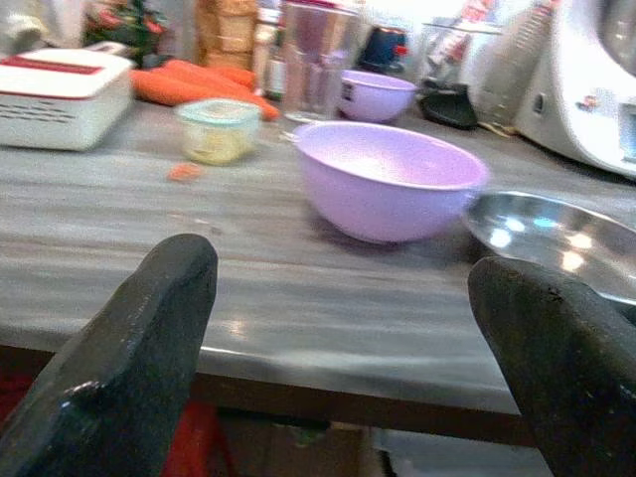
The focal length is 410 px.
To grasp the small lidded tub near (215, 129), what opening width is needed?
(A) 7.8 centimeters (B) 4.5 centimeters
A
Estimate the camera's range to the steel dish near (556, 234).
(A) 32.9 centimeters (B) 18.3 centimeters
A
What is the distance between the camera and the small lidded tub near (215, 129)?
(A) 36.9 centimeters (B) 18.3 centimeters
A
